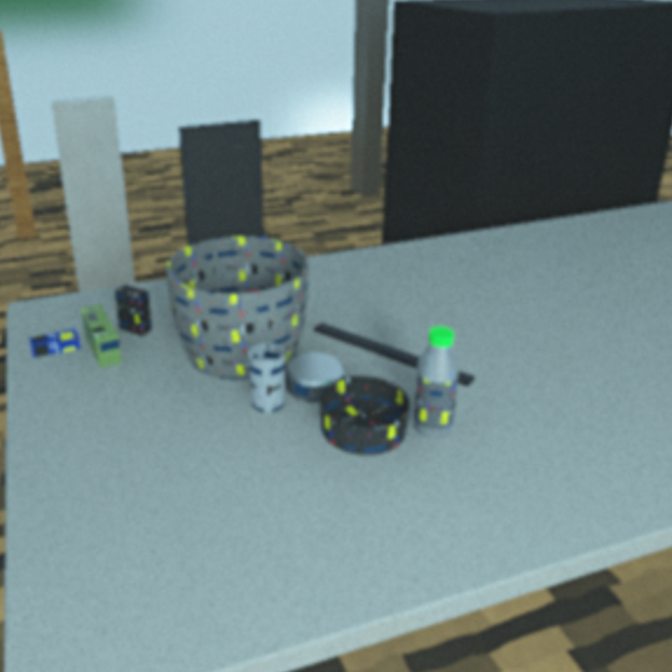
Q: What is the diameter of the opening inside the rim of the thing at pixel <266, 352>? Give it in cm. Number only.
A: 4.4
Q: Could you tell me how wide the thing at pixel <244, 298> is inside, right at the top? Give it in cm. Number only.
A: 20.3
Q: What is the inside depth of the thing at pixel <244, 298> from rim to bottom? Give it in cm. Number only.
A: 15.0
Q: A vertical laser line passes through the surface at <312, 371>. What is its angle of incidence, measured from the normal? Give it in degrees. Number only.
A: 2
